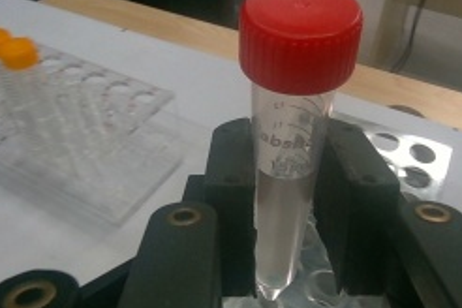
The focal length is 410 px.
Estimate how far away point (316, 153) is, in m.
0.082
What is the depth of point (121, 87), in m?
0.310
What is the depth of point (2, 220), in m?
0.300
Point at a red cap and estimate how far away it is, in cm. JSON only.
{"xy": [301, 17], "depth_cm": 5.7}
